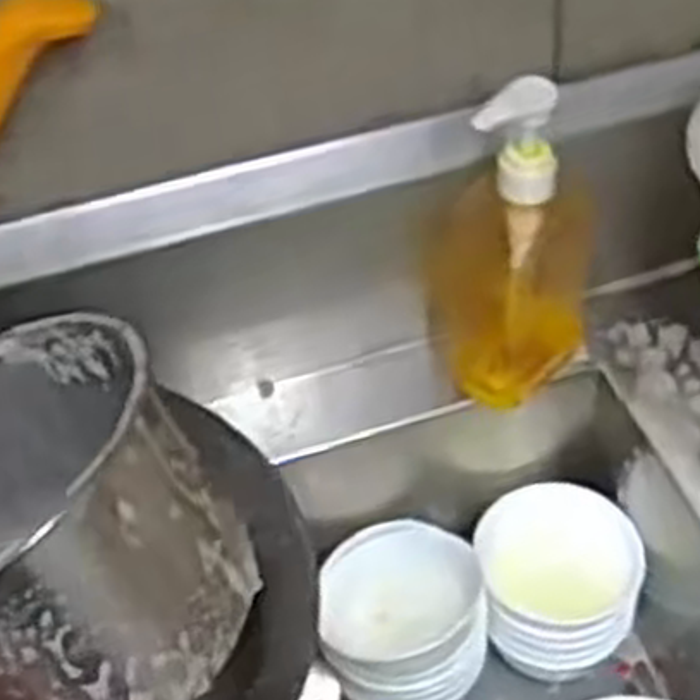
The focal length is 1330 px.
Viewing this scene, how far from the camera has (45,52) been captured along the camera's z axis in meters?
0.663

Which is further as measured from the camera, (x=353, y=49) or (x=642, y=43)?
(x=642, y=43)

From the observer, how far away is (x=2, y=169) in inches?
27.98

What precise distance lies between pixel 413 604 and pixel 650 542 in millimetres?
161

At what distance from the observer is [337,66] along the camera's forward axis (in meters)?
0.726

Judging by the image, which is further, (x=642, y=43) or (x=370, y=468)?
(x=370, y=468)

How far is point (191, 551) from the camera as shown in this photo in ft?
1.868

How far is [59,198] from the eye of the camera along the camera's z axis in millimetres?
736

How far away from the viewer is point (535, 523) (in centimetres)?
87.6

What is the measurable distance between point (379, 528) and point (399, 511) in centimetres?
3.6

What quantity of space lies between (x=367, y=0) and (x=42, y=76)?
0.560 ft

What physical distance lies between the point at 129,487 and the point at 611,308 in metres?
0.452

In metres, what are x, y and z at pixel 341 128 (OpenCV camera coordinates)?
(-0.004, -0.125, 0.752)

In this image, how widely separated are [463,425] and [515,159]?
8.77 inches

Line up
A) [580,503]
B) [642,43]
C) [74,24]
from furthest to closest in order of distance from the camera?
[580,503] > [642,43] > [74,24]

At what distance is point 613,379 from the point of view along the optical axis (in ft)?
2.790

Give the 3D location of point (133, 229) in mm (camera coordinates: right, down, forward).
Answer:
(-125, -70, 784)

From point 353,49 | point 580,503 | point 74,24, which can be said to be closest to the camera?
point 74,24

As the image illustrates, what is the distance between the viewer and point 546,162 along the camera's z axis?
71.7 centimetres

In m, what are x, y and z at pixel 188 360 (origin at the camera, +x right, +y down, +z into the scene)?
(-0.102, 0.007, 0.859)

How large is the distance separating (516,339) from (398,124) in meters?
0.152

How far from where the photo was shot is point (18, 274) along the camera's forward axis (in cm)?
79.2
